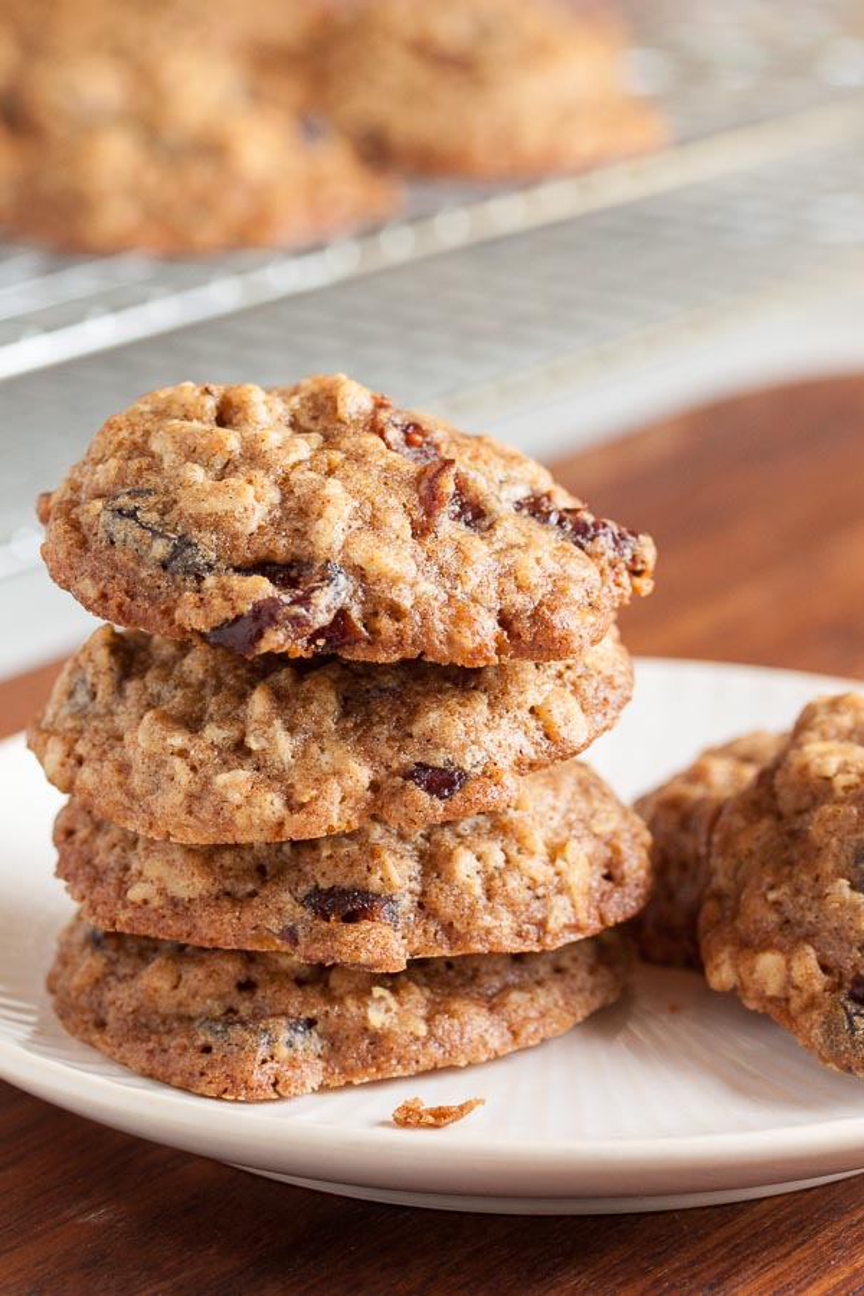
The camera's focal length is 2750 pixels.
camera range to the oatmeal cookie @ column 333, row 530 (m) = 0.303
camera range to the surface at column 196, row 1010 (m) = 0.322
camera range to the dried cranberry piece @ column 287, row 606 (m) = 0.296
camera range to the bottom cookie of stack @ column 313, row 1011 (m) = 0.320
camera range to the surface at column 33, row 876 (m) = 0.365
camera range to the stack of cookies (m) = 0.309
depth to the cookie crumb @ column 432, row 1115 (m) = 0.307
viewer distance to the surface at column 327, row 716 (m) = 0.311
